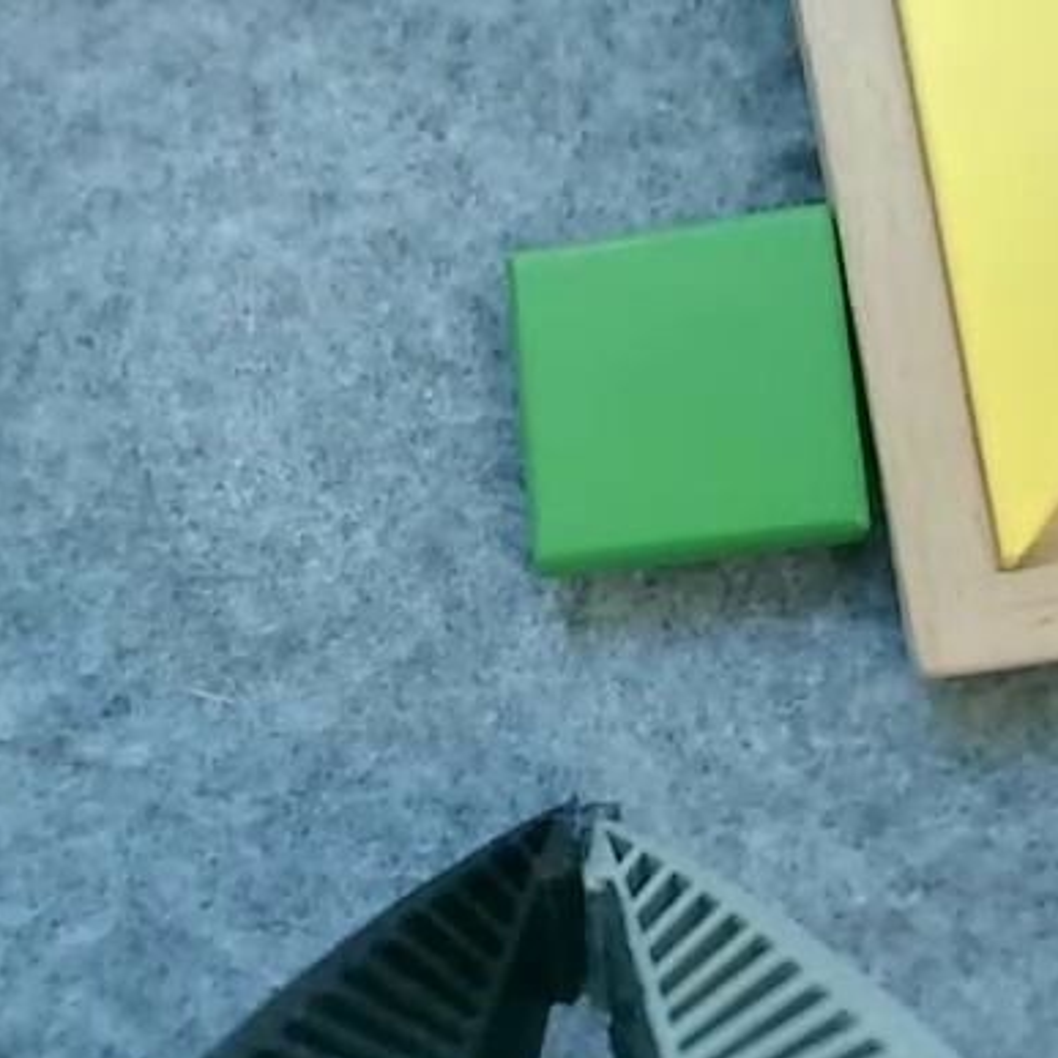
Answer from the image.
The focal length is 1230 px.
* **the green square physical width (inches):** 1.3
